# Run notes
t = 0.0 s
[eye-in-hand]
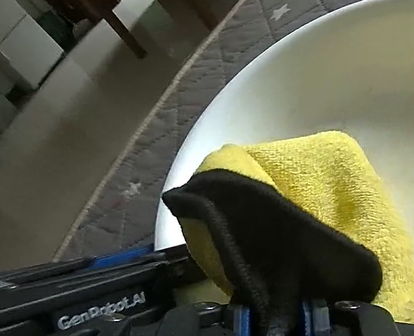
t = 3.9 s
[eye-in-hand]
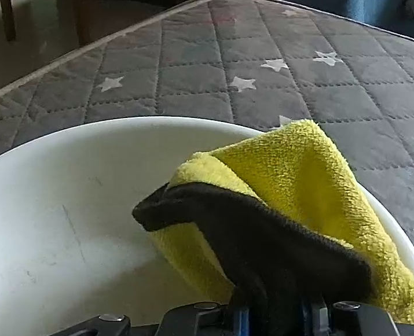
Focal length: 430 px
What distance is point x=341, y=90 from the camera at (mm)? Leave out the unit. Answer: 326
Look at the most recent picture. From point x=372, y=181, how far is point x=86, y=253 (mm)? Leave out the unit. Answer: 164
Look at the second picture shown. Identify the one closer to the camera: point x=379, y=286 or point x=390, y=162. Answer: point x=379, y=286
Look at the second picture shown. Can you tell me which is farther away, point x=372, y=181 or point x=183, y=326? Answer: point x=372, y=181
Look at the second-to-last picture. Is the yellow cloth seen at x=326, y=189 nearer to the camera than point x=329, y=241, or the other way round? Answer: point x=329, y=241
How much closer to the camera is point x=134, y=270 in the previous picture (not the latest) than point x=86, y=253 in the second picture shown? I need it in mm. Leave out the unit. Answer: 61
